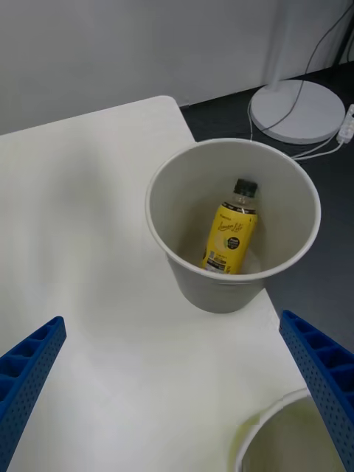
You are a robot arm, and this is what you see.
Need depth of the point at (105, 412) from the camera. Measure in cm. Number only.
44.4
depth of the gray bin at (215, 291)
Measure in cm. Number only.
36.3
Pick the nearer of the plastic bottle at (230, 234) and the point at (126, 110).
plastic bottle at (230, 234)
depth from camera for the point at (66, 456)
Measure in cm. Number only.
41.8
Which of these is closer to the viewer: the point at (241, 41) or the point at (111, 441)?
point at (111, 441)
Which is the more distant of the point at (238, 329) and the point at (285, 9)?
point at (285, 9)
